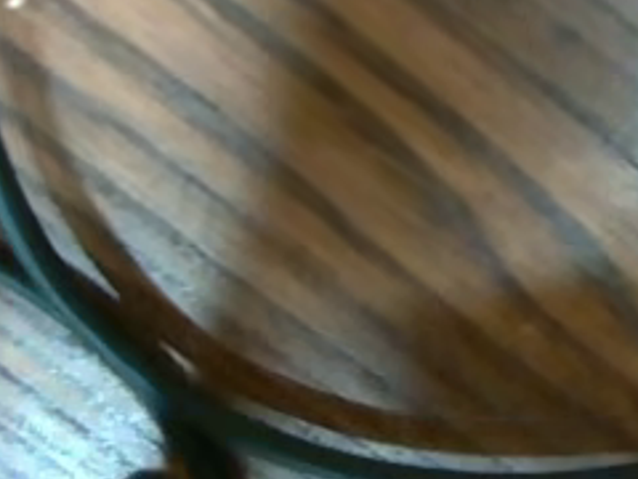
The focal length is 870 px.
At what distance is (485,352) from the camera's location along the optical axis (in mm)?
91

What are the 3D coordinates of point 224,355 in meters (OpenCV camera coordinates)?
(-0.010, 0.012, 0.096)

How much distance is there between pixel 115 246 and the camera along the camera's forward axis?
9.5cm

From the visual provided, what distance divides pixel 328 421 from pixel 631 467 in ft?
0.111

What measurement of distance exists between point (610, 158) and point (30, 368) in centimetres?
6.7

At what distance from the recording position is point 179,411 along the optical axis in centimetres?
9.8

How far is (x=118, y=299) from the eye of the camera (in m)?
0.096

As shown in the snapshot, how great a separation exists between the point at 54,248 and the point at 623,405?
0.206ft

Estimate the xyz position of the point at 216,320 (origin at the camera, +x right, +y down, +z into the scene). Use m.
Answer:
(-0.011, 0.009, 0.095)

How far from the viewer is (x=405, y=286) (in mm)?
90

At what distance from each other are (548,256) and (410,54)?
2.5cm

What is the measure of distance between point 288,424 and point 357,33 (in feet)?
0.142

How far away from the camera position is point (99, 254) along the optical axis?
0.312 feet

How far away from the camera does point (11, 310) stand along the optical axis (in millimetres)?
99

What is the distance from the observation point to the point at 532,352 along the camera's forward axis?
90mm

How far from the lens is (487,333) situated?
0.090 m

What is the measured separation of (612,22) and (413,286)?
0.109 feet

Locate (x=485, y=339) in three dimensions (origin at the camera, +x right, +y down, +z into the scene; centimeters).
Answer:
(1.8, 1.1, 9.0)
